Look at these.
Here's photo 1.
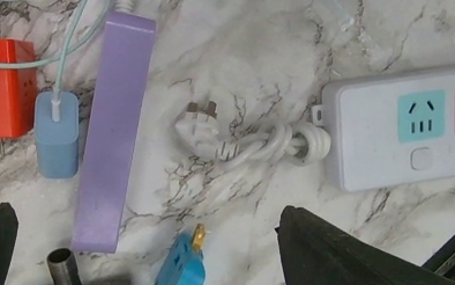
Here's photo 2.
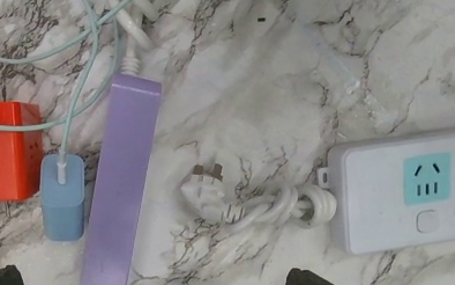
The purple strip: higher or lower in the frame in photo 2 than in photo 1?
lower
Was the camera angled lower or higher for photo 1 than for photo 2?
lower
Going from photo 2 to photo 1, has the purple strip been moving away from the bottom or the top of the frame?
the bottom
